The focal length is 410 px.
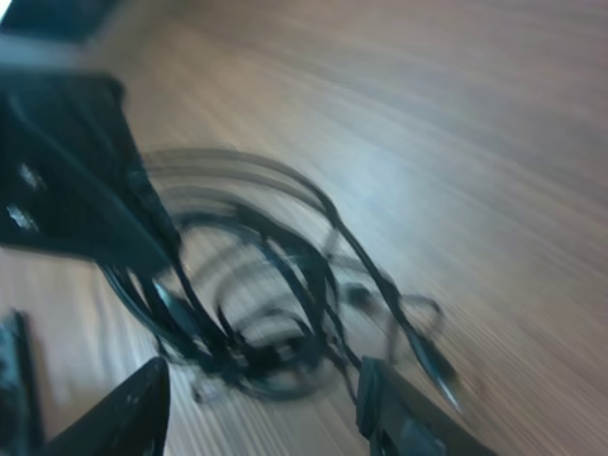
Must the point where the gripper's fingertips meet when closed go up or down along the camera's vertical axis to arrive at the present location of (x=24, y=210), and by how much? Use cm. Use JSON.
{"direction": "up", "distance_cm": 4.1}

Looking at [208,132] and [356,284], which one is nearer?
[356,284]

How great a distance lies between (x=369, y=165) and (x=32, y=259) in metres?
0.507

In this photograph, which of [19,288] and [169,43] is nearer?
[19,288]

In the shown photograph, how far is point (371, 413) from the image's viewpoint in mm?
88

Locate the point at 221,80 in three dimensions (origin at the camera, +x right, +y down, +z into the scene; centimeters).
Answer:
(-11.7, -20.8, 56.9)

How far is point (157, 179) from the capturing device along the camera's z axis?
0.528 meters

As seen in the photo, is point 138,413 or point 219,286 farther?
point 219,286

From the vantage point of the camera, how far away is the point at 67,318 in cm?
47.7

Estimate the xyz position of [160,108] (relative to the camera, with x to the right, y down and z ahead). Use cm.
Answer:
(-21.9, -18.2, 60.6)

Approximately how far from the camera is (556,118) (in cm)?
33.6

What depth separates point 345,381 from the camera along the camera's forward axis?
0.309 m

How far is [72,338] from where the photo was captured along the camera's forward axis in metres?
0.457

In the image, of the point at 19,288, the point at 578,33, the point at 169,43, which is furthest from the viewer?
the point at 169,43

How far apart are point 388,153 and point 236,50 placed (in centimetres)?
32.7

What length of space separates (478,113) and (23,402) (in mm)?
539

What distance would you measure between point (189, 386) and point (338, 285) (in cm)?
16.3

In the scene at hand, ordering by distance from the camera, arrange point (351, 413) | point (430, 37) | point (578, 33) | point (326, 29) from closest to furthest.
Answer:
point (351, 413) → point (578, 33) → point (430, 37) → point (326, 29)

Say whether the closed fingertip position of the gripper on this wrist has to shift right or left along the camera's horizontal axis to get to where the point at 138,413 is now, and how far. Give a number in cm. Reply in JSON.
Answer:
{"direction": "left", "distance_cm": 2.0}

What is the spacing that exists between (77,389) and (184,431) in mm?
157

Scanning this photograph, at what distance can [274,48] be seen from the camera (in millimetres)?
547

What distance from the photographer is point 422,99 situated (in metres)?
0.401

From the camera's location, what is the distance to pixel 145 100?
63.9 centimetres

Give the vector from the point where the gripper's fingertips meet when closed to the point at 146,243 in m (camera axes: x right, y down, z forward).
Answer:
(-0.052, -0.029, 0.058)

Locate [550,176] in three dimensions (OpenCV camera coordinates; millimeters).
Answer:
(181, -38, 317)

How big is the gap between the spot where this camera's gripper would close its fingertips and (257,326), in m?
0.274

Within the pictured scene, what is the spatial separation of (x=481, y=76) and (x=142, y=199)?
34.4 centimetres
